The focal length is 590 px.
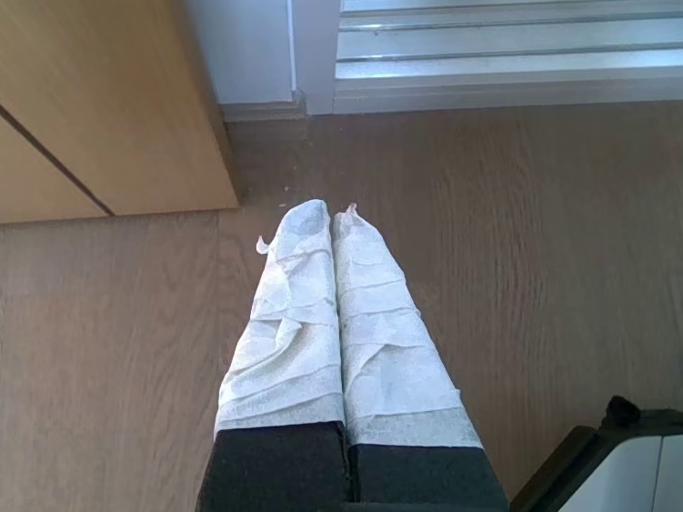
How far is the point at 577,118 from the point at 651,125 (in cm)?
9.4

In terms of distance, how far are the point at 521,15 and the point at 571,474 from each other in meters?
0.543

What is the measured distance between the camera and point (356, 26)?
0.740 metres

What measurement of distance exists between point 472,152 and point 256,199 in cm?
28.7

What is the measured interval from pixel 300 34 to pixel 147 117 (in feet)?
0.673

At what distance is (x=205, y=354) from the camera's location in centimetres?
70.5

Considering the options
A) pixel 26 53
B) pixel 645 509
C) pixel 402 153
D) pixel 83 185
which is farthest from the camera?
pixel 402 153

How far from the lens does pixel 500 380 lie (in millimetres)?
733

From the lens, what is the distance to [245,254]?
739mm

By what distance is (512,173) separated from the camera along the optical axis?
795mm

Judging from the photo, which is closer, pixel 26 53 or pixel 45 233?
pixel 26 53

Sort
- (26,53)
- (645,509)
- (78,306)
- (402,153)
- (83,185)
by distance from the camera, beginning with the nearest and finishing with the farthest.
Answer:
(26,53) → (645,509) → (83,185) → (78,306) → (402,153)

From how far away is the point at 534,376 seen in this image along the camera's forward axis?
738mm

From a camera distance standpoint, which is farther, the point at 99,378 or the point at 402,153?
the point at 402,153

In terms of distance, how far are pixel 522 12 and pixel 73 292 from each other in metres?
0.656

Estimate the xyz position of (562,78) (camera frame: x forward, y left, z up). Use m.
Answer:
(0.766, -0.268, 0.219)

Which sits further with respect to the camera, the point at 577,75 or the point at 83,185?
the point at 577,75

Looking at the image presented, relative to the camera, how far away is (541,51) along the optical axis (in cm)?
75.3

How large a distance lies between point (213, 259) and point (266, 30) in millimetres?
289

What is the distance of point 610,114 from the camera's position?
2.703ft

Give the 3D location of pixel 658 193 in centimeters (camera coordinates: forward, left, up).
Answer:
(80.3, -39.7, 8.0)

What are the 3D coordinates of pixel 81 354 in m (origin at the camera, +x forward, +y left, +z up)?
(0.686, 0.316, -0.119)

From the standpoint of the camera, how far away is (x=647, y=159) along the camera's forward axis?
81.2cm
